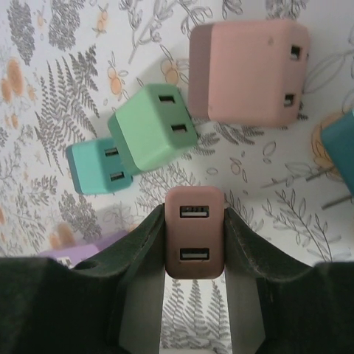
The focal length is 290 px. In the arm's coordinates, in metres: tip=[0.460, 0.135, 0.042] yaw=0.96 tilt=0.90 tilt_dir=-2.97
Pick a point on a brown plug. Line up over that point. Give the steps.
Brown plug: pixel (194, 235)
Going straight down, the gripper lands at: (227, 199)
Offset right in the picture ≈ 0.016 m (measured in the arm's xy plane; from this camera angle, the point appears left of the landing spot)
Offset up in the picture ≈ 0.000 m
Picture right, in the arm's axes = (cos(yaw), sin(yaw)) = (cos(0.96), sin(0.96)) = (0.574, 0.819)
Picture up, in the arm's axes = (-sin(yaw), cos(yaw)) = (-0.819, 0.574)
Move = offset right · picture right + offset up · picture up = 0.016 · (0.574, 0.819) + 0.000 · (-0.819, 0.574) = (0.009, 0.013) m
Target = tip + move = (0.460, 0.135) + (0.009, 0.013) = (0.469, 0.148) m
Distance to move = √(0.009² + 0.013²) = 0.016 m
Lined up already (within 0.02 m)? 0.016 < 0.02, so yes
